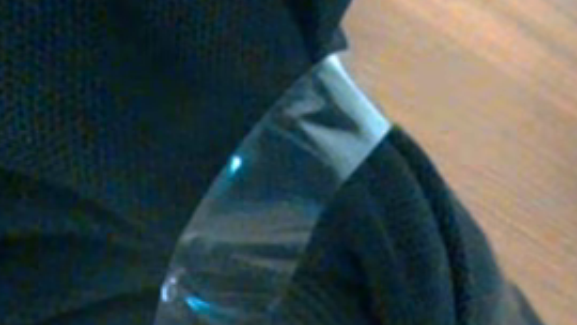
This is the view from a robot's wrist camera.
Query: Where along the depth axis is the spot at (541, 116), counting from the camera?
1. 91.1 centimetres 2. 48.1 centimetres 3. 327.5 centimetres 4. 172.8 centimetres
Result: 2.
Query: Where along the depth axis is the spot at (385, 26), counting from the camera?
1. 46.3 centimetres 2. 20.2 centimetres 3. 30.6 centimetres
Result: 1.
Query: Where along the depth axis is the spot at (445, 3), counting from the camera?
1. 76.3 centimetres 2. 47.7 centimetres
Result: 2.
Query: Where along the depth axis is the spot at (432, 116), counting from the camera?
1. 23.3 centimetres 2. 90.6 centimetres 3. 45.9 centimetres
Result: 3.
